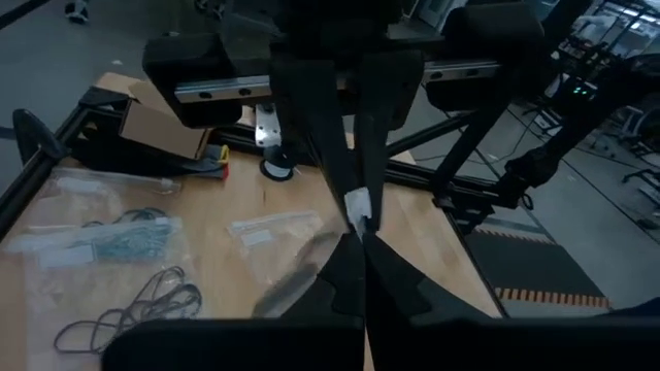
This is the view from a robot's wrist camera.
Question: Determine whether point (x=15, y=115) or point (x=601, y=230) is closer to the camera.
(A) point (x=601, y=230)
(B) point (x=15, y=115)
Answer: B

Question: Give the depth of point (x=104, y=265) relative to the camera.
(A) 13 centimeters
(B) 22 centimeters
(C) 67 centimeters
(D) 38 centimeters
Answer: D

Question: I want to know how far point (x=332, y=122) is from the camera.
(A) 7 centimeters
(B) 3 centimeters
(C) 15 centimeters
Answer: C

